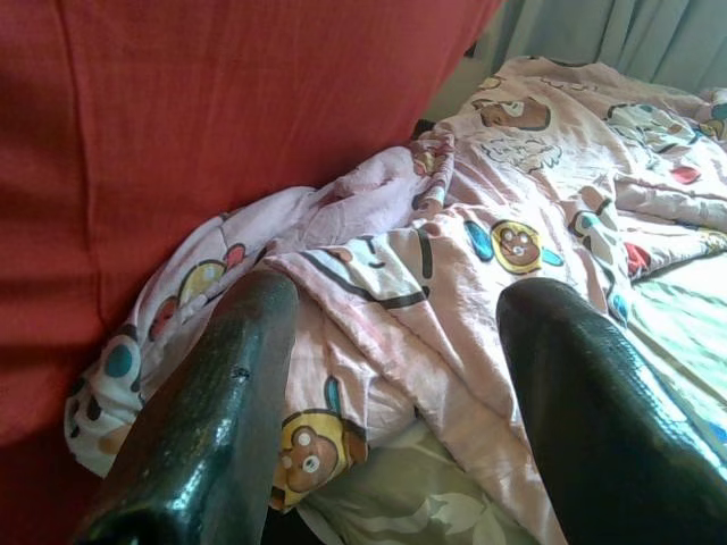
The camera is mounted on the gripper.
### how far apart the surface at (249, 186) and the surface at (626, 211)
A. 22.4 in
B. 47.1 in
A

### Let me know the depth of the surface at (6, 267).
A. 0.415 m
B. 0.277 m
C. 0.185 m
B

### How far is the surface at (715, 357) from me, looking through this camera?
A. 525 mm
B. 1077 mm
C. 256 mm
A

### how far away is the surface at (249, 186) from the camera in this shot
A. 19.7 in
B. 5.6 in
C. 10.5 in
A

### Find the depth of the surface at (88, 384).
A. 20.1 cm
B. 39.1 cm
B

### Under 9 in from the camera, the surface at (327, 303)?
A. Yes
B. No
B

